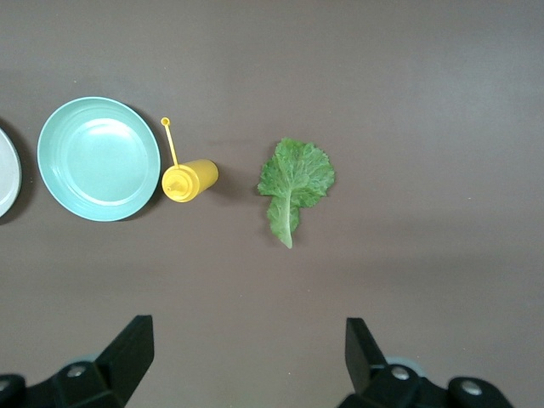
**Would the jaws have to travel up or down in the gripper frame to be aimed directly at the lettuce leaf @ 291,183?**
Up

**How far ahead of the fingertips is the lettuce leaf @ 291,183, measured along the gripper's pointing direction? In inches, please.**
14.7in

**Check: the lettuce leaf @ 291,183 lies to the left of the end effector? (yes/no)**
No

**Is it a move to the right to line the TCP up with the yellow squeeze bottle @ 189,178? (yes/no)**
No

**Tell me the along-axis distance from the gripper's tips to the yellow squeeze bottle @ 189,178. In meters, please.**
0.249m

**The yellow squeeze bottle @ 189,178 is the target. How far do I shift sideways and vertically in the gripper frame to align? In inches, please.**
Left by 3.6in, up by 2.5in

